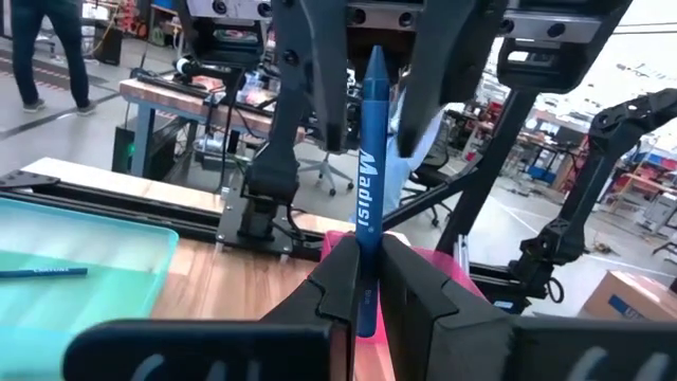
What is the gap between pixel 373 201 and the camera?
10.1 cm

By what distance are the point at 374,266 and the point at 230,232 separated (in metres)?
0.511

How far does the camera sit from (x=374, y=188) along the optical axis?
0.328ft

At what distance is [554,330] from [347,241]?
68mm

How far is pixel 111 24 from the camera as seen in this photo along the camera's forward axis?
4.640m

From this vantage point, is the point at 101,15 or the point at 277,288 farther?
the point at 101,15

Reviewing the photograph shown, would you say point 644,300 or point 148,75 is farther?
point 644,300

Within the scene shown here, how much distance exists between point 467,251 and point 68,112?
146.20 inches

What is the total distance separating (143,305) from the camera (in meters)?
0.403

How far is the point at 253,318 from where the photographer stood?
443 millimetres

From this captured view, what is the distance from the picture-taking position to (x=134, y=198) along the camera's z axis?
578mm

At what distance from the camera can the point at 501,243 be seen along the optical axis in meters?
3.292

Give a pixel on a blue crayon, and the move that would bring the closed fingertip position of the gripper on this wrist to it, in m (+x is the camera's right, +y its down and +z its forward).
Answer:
(367, 180), offset (-0.002, -0.023, -0.010)

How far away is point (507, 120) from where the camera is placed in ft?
1.814

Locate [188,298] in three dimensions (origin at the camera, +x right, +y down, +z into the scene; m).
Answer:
(-0.196, 0.136, 0.439)

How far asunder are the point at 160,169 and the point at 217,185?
435 mm

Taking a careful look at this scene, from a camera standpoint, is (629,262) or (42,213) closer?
(42,213)

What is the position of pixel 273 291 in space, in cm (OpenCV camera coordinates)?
(-9.9, 14.4, 50.3)
